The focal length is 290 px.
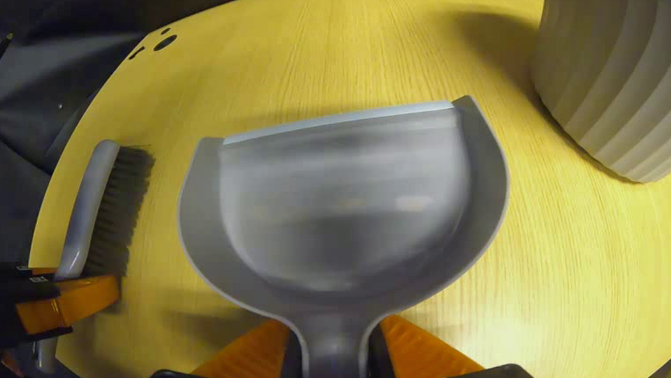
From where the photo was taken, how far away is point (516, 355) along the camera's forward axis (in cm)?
11.5

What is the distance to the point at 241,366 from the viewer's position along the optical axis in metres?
0.079

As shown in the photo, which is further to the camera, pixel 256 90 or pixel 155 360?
pixel 256 90

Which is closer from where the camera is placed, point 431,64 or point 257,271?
point 257,271

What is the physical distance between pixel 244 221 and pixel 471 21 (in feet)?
1.200

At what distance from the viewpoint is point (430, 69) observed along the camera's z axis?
0.232m

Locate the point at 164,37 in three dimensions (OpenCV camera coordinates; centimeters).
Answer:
(-34.1, -35.0, 41.0)

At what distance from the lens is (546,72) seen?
0.160 m

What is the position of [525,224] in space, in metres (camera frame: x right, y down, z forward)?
(0.126, 0.026, 0.154)

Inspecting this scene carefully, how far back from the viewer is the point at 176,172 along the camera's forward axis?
0.752ft

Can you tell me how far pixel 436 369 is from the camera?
0.243ft

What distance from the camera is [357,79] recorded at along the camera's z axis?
240 mm

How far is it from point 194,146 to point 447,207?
8.79 inches

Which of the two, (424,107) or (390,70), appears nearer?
(424,107)

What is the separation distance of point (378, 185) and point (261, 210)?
77 mm

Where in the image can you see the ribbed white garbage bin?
[627, 87]

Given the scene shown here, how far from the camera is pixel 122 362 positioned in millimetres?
147

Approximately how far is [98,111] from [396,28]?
0.485 meters

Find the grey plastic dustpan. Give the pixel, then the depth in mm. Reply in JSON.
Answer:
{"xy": [346, 211], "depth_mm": 169}
